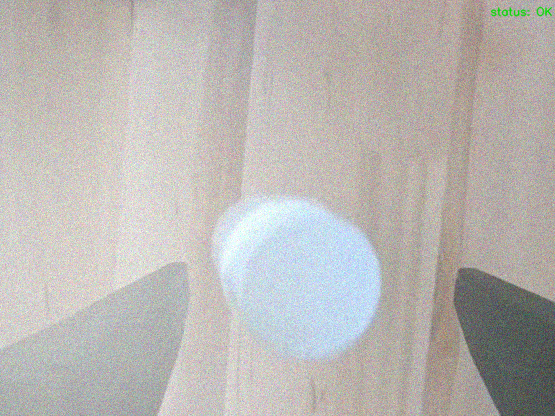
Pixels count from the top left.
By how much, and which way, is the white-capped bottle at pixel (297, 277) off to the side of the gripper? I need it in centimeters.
left by 0.8 cm
